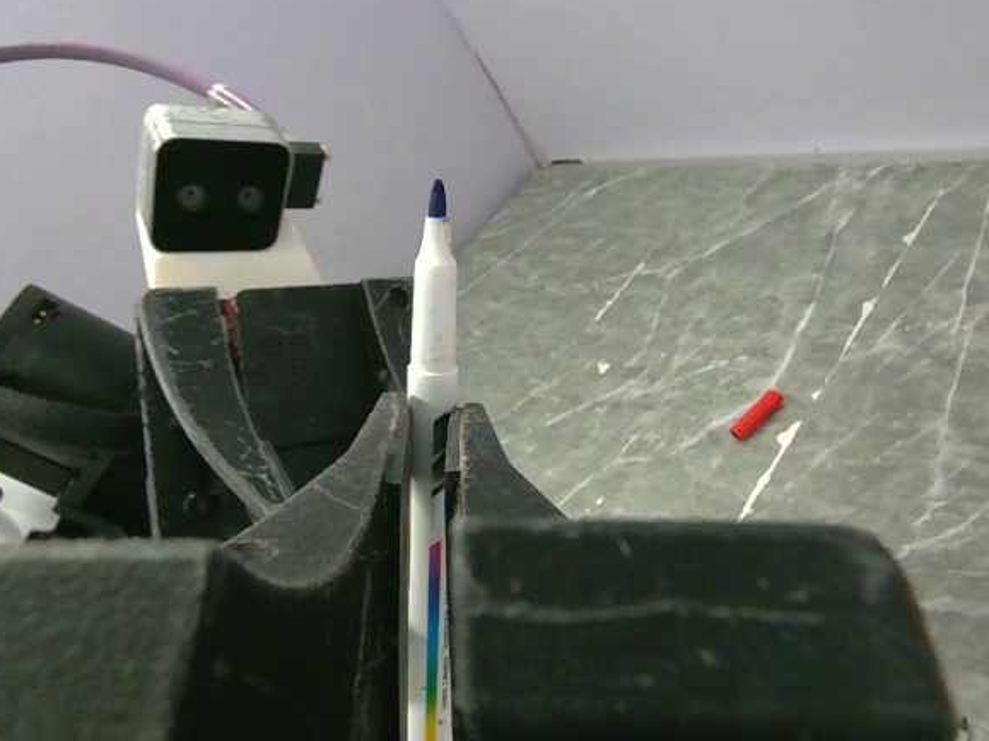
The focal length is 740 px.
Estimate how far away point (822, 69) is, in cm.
63.8
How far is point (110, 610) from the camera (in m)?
0.033
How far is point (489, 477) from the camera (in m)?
0.099
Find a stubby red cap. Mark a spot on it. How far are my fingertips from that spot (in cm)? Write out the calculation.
Where the fingertips would meet: pixel (440, 421), depth ~ 14.9 cm
Stubby red cap: pixel (754, 417), depth ~ 50.5 cm
Forward = object depth - fingertip depth = 50.5 - 14.9 = 35.6 cm
Right of the fingertips ~ 20.0 cm
Down from the fingertips ~ 4.2 cm
Total distance = sqrt(forward**2 + right**2 + down**2) = sqrt(35.6**2 + 20.0**2 + 4.2**2) = 41.0 cm
